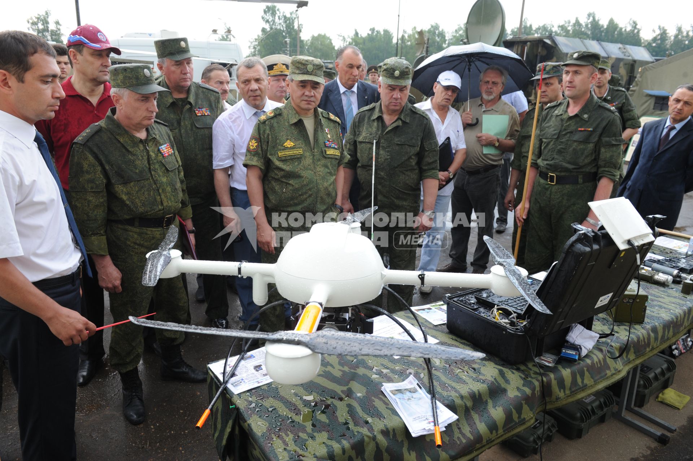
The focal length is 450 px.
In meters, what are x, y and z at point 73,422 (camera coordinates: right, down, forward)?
(-1.33, 0.93, 2.19)

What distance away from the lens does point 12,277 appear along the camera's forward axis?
1747mm

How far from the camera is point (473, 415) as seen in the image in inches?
69.4

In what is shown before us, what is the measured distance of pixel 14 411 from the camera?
2795mm

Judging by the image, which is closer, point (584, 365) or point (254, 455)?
point (254, 455)

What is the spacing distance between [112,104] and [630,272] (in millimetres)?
3352

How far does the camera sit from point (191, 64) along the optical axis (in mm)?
3707

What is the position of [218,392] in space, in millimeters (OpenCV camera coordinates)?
(-442, 561, 1550)

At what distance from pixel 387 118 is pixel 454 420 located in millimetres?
2538

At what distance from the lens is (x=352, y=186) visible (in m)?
4.08

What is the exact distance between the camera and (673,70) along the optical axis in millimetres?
12711

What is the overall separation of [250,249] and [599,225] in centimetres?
256

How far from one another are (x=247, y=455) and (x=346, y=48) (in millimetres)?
3965

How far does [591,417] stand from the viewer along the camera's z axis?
2.73 metres

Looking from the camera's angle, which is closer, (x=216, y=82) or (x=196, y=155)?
(x=196, y=155)

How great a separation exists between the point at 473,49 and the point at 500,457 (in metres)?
3.61

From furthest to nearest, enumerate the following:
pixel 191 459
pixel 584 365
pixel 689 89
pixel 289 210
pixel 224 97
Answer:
pixel 224 97 > pixel 689 89 > pixel 289 210 > pixel 191 459 > pixel 584 365

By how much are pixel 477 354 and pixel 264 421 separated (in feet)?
3.24

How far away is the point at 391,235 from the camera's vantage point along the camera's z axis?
3732 millimetres

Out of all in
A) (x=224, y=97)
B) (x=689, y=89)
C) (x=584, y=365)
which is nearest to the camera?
(x=584, y=365)

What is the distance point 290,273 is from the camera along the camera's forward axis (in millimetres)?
1361

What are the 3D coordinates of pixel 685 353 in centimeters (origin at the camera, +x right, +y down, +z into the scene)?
(275, 100, 364)

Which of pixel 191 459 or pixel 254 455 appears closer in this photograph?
pixel 254 455
